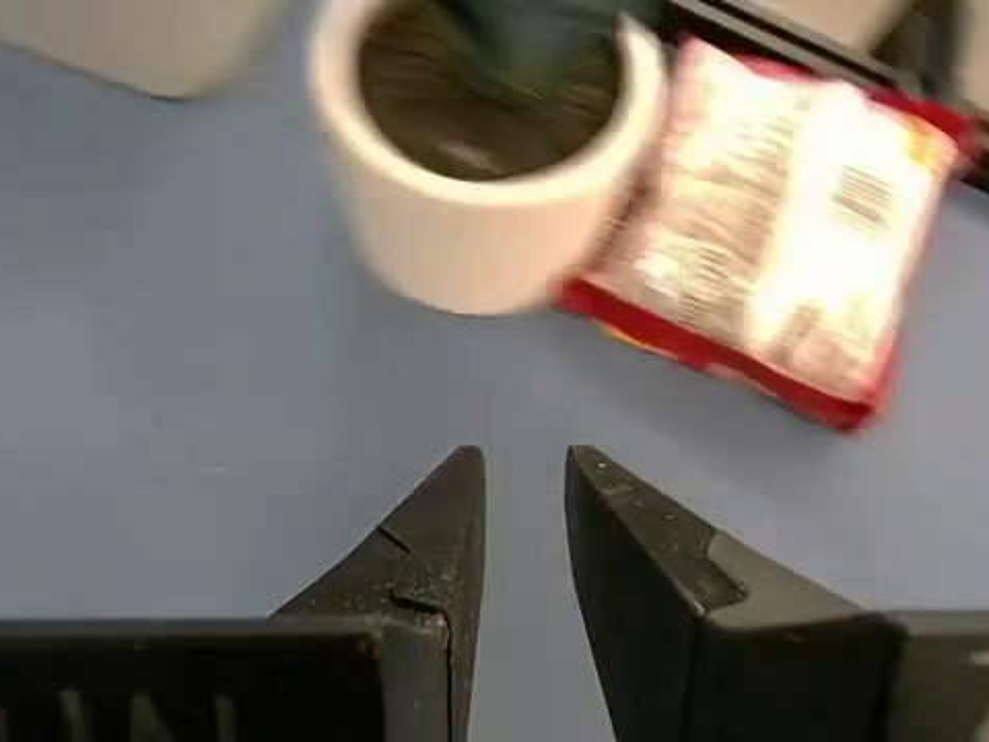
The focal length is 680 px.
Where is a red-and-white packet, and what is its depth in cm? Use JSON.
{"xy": [748, 277], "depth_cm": 21.6}
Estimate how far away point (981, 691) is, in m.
0.036
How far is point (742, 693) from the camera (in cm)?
5.2
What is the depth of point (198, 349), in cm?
25.0
